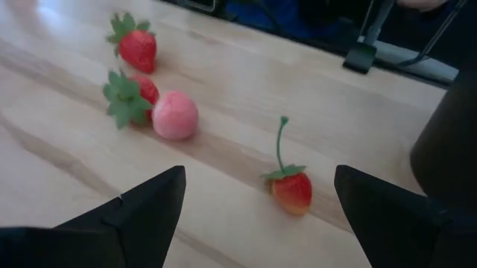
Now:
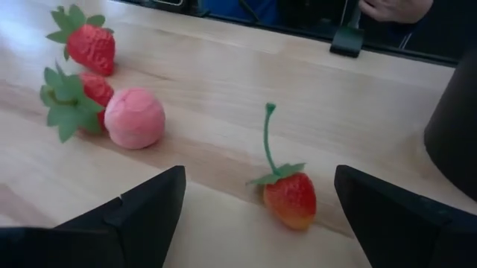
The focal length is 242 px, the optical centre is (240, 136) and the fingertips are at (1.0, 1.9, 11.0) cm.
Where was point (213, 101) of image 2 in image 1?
[237, 105]
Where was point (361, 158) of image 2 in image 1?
[354, 163]
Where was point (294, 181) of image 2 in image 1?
[297, 179]
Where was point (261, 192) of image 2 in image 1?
[270, 184]
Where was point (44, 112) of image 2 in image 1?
[102, 102]
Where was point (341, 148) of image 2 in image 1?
[338, 154]
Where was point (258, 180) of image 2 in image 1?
[268, 175]
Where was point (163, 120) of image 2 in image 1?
[197, 119]
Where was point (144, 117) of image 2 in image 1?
[185, 116]
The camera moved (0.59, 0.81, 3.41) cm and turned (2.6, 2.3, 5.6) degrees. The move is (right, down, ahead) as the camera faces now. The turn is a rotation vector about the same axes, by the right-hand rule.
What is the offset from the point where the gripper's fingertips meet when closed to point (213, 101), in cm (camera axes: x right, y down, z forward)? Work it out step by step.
Match in image 1: (237, 105)
Lens distortion: small
Corrected for the turn = (237, 105) rotated by (-2.6, -2.3, -5.6) degrees = (225, 117)
Disparity in y = 117 - 101 = 16 px
Pixels from centre = 117 - 136 = -19 px
Depth = (focal length × move down - pixels from centre × move ahead) / disparity = (242 × 0.81 - (-19) × 3.41) / 16 = (196.02 - (-64.79)) / 16 = 260.81 / 16 = 16.3 cm
Right of the camera = (x - centre x) × depth / focal length = (213 - 240) × 16.3 / 242 = -1.8 cm
Down from the camera = (y - centre y) × depth / focal length = (101 - 136) × 16.3 / 242 = -2.4 cm
From the fingertips = (right, down, depth) - fingertips = (-1.8, -2.4, 16.3) - (1.0, 1.9, 11.0) = (-2.8, -4.3, 5.3) cm
Is that point where the fingertips would close? no
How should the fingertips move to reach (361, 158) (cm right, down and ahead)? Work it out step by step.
Match in image 1: (354, 163)
Lens distortion: small
Corrected for the turn = (354, 163) rotated by (-2.6, -2.3, -5.6) degrees = (345, 163)
Disparity in x = 345 - 361 = -16 px
Pixels from centre = 345 - 240 = 105 px
Depth = (focal length × move right - pixels from centre × move ahead) / disparity = (242 × 0.59 - 105 × 3.41) / (-16) = (142.78 - 358.05) / (-16) = -215.27 / (-16) = 13.5 cm
Right of the camera = (x - centre x) × depth / focal length = (361 - 240) × 13.5 / 242 = 6.8 cm
Down from the camera = (y - centre y) × depth / focal length = (158 - 136) × 13.5 / 242 = 1.2 cm
From the fingertips = (right, down, depth) - fingertips = (6.8, 1.2, 13.5) - (1.0, 1.9, 11.0) = (5.8, -0.7, 2.5) cm
Is that point where the fingertips would close? no
